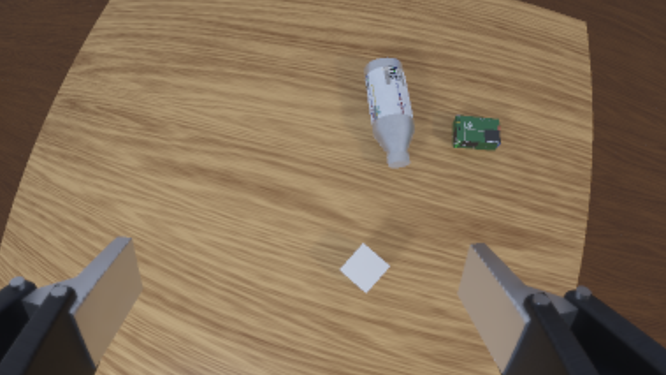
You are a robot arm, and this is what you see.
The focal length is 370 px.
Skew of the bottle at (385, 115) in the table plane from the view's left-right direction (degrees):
85°
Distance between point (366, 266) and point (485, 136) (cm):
24.3 cm
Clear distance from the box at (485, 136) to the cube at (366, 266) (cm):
19.0 cm
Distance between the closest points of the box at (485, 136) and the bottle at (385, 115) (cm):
5.9 cm
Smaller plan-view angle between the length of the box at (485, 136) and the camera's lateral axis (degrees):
7°
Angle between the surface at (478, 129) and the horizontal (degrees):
0°
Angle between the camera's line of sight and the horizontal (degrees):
75°
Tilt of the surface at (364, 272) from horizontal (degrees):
0°
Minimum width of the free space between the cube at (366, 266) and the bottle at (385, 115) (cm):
10.9 cm
